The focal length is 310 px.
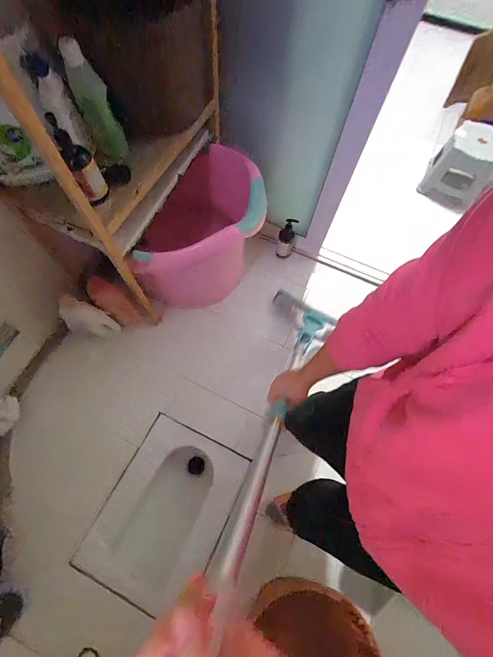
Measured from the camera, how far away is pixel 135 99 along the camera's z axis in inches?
28.77

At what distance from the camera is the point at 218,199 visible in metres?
1.012

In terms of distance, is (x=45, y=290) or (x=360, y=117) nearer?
(x=360, y=117)

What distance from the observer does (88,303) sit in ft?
3.847

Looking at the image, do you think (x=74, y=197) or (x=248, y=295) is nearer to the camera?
(x=74, y=197)

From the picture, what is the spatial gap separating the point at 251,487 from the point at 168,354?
0.672 metres

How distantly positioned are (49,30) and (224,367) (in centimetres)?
123.2

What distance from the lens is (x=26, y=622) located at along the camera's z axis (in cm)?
88.7

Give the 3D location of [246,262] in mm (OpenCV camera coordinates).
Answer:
(-1, -295, 1411)

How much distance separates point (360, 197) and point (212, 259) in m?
0.650

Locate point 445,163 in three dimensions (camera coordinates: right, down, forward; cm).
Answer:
(96.9, -80.5, 153.7)

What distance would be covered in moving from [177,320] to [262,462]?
69.6 centimetres

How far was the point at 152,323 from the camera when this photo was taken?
133.7 cm

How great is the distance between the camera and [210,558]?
982mm

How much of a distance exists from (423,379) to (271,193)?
0.997 meters

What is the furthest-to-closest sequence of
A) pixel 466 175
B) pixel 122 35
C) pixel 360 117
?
pixel 466 175, pixel 360 117, pixel 122 35

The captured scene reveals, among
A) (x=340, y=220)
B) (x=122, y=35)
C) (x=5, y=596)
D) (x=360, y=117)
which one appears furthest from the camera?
(x=340, y=220)

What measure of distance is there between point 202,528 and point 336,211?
4.144 feet

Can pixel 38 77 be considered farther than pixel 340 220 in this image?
No

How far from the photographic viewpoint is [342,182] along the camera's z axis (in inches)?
42.40

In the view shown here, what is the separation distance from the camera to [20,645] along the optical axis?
2.792 feet

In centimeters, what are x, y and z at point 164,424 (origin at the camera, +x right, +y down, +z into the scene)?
(-31.3, 36.5, 119.6)

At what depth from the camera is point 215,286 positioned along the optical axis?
57.31 inches
